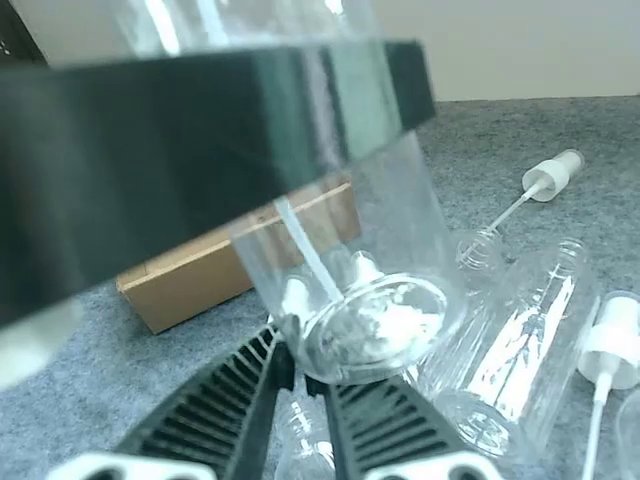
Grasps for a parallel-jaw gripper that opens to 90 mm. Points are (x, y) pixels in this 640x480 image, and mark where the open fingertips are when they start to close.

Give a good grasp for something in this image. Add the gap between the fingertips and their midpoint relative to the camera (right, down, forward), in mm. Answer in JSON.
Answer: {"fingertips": [[509, 180], [566, 207]], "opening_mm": 44, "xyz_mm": [131, -30, 289]}

